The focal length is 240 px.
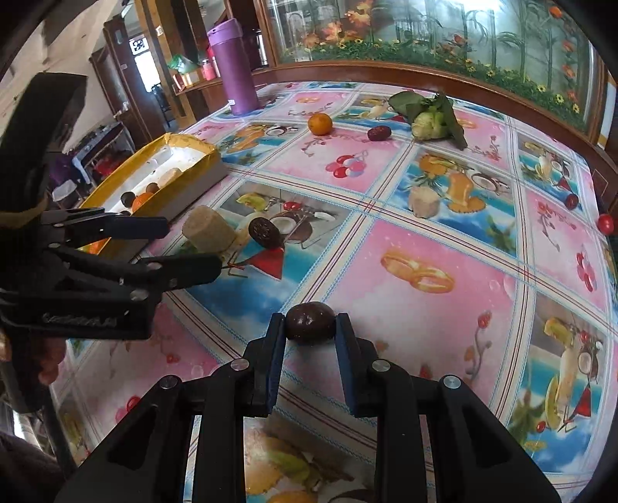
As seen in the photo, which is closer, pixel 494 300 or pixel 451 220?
pixel 494 300

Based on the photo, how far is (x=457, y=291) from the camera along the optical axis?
132mm

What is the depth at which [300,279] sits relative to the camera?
15.8 centimetres

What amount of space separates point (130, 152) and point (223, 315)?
14.433 feet

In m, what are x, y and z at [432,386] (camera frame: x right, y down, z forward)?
(0.044, 0.045, 0.067)

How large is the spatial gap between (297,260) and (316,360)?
72 mm

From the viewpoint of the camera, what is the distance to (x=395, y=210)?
181 millimetres

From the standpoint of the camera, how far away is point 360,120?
0.303 metres

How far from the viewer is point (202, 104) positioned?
1673mm

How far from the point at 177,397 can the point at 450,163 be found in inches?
11.66

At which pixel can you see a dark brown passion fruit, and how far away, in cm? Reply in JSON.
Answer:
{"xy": [309, 321], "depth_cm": 11.1}

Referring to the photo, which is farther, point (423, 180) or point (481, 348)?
point (423, 180)

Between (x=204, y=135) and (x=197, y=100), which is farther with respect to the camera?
(x=197, y=100)

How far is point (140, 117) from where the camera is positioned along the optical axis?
2403mm

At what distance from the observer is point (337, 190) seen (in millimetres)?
206

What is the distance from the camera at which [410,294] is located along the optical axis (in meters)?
0.138

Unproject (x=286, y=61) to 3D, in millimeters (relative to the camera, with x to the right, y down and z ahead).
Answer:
(-124, -1169, 1054)
